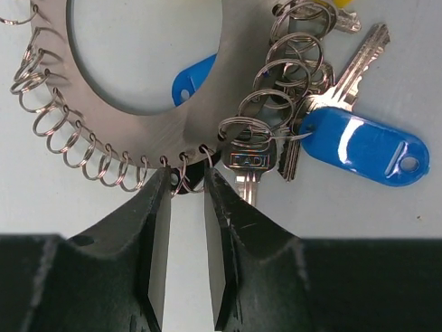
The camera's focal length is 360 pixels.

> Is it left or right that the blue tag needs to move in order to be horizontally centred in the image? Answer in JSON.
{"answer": "left"}
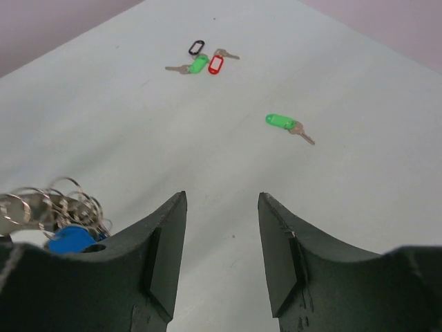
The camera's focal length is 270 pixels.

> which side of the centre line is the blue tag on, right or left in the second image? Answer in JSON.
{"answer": "left"}
